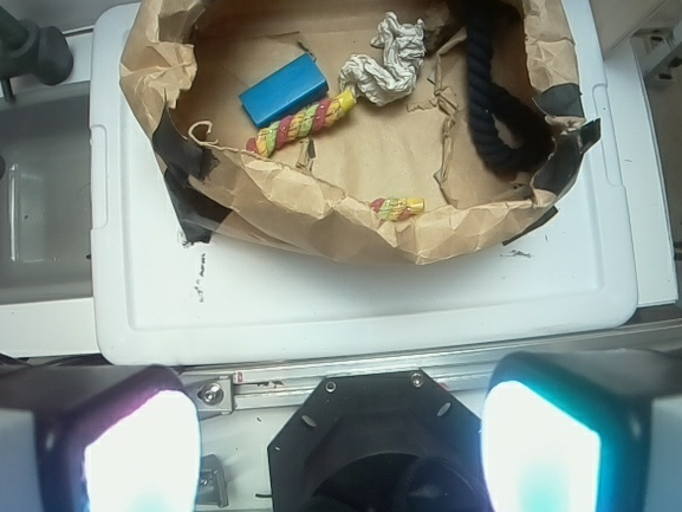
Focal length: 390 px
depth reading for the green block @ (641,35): No green block in this image
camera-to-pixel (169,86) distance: 0.19 m
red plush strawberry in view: No
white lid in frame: Yes
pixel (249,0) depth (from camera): 0.28 m
